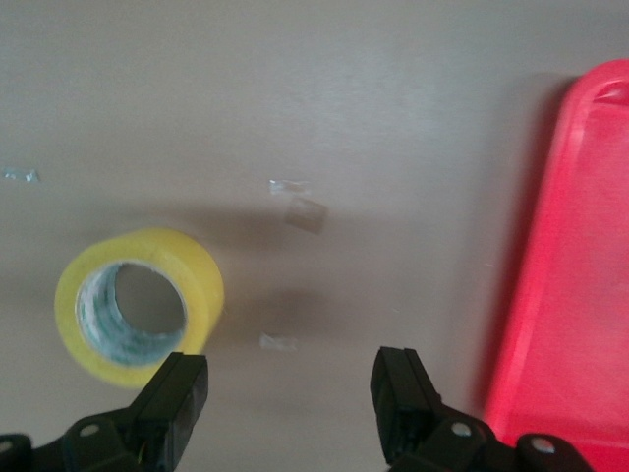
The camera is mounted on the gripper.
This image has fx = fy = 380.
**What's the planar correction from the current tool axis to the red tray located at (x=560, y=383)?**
22.4 cm to the right, 8.6 cm down

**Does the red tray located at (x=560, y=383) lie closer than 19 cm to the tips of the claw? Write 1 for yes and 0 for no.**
0

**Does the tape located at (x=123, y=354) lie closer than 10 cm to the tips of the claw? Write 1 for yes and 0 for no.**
0

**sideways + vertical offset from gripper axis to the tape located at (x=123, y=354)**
12.8 cm to the left, 3.7 cm down

